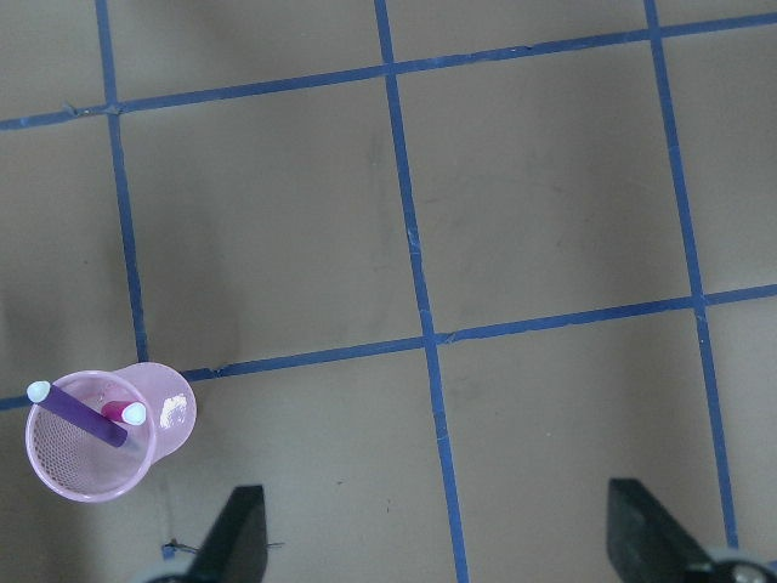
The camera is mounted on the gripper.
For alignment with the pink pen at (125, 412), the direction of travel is left.
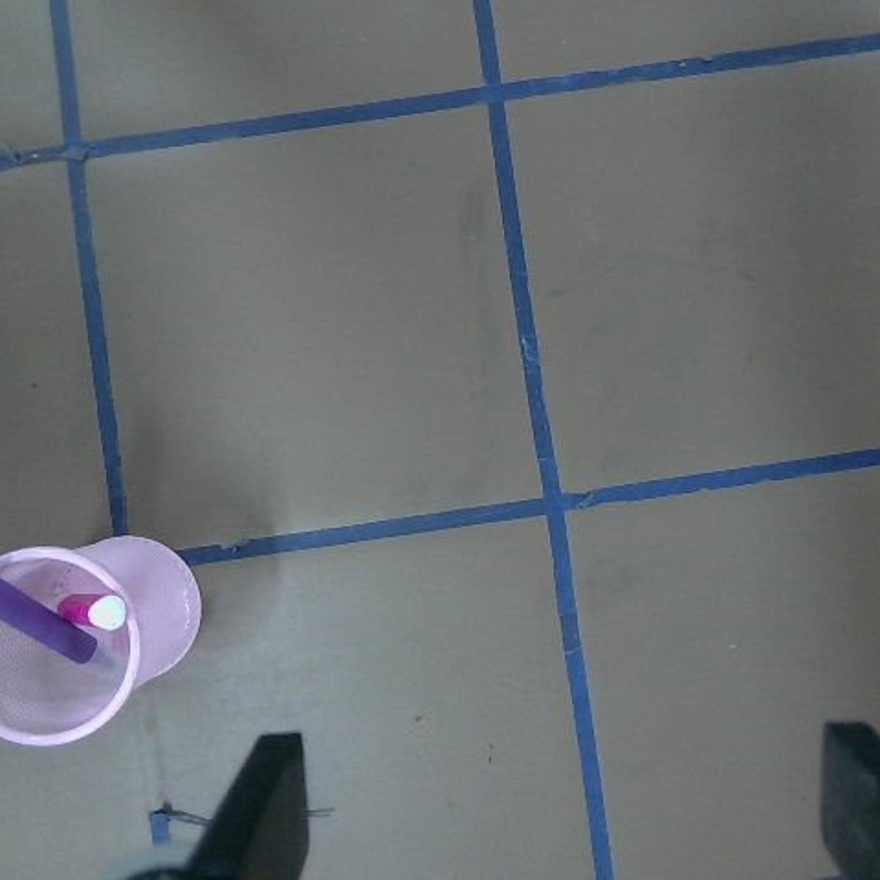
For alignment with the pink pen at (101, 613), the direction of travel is left.
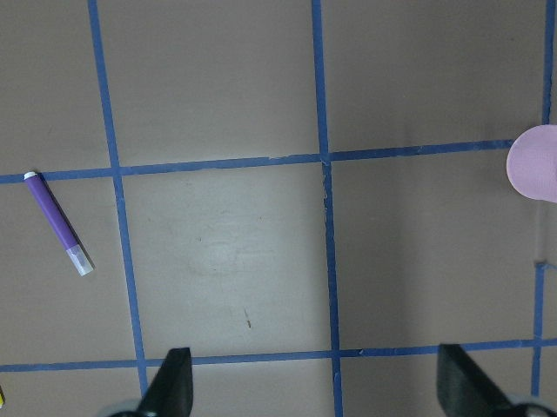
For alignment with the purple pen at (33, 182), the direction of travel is left.
